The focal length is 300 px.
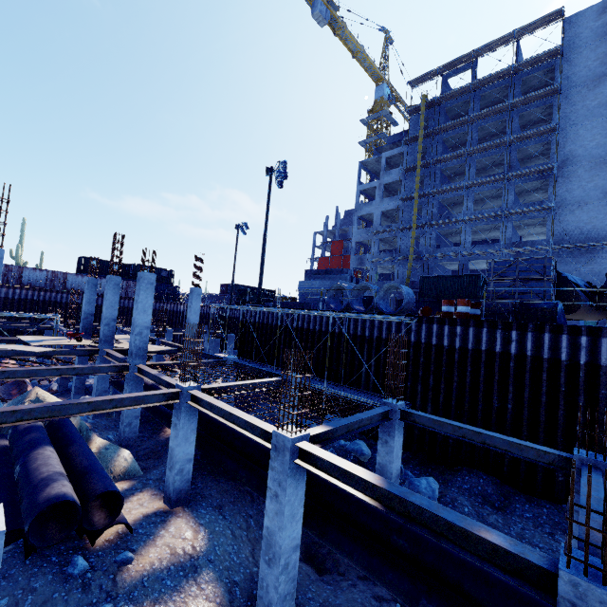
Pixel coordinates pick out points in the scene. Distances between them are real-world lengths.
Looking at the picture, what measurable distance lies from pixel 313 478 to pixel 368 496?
4186mm

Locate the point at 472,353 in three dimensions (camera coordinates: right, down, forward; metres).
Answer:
(7.12, 2.09, 12.77)

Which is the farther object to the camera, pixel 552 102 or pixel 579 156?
pixel 552 102

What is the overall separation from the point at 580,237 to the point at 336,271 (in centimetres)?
2463

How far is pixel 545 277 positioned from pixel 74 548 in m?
17.4

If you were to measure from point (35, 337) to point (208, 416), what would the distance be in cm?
1403

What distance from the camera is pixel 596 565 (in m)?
3.58

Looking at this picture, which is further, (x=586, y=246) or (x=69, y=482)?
(x=586, y=246)

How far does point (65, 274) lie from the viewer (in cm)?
3712

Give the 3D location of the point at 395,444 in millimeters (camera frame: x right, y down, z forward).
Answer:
(3049, 4691, 10109)

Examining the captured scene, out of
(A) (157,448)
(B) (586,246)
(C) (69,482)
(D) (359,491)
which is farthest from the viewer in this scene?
(B) (586,246)

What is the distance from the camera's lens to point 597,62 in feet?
95.5

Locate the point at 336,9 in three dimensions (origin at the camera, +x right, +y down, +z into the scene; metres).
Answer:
(5.09, -45.67, 47.22)

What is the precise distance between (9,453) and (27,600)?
584 cm

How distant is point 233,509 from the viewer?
10500 mm

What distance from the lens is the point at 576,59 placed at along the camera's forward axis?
99.3ft

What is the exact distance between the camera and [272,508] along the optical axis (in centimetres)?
668

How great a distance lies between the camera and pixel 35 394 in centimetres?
1260

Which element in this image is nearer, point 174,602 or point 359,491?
point 359,491

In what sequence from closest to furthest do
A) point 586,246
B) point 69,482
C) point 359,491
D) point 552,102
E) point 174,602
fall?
point 359,491 → point 174,602 → point 69,482 → point 586,246 → point 552,102

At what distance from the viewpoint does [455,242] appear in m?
43.7

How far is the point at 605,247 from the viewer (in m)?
27.5

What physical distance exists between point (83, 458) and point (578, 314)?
67.1 ft
